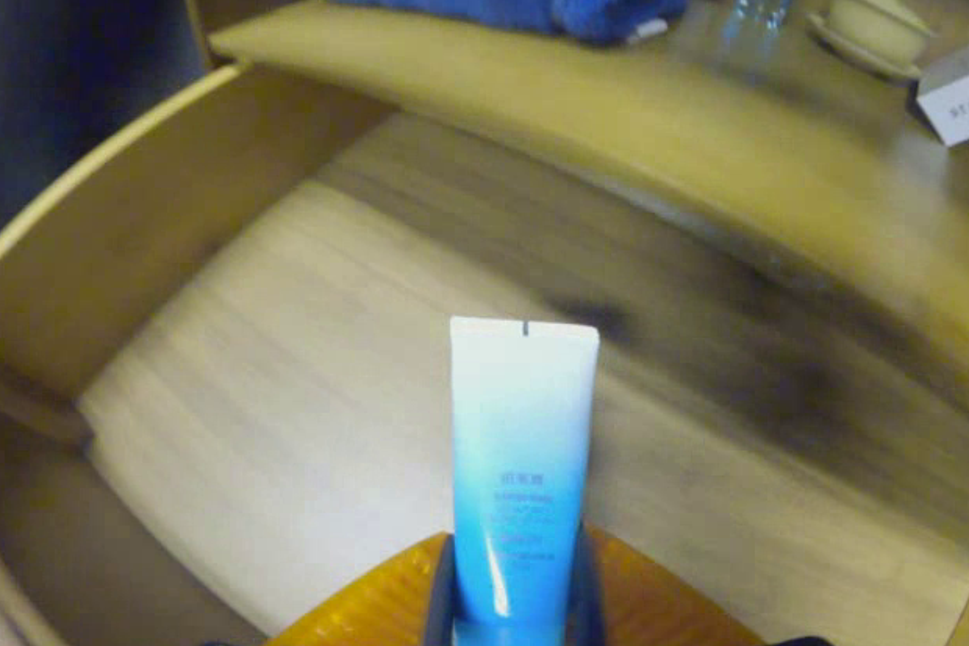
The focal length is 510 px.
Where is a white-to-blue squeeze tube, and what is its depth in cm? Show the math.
Pixel: (518, 466)
Edges: (453, 499), (582, 508)
Size in pixels = √((582 − 453)² + (508 − 499)²) = 129 px
Physical size ≈ 3.3 cm
Depth = focal length × physical size / size in pixels = 510 × 3.3 / 129 = 13.0 cm
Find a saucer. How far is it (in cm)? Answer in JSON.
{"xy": [841, 43], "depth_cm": 20.4}
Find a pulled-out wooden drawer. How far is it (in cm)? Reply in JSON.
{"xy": [132, 232], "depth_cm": 18.6}
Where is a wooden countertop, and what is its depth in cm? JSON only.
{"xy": [691, 138], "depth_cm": 13.1}
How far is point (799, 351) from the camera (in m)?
0.228
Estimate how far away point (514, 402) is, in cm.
12.1
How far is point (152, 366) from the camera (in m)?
0.217
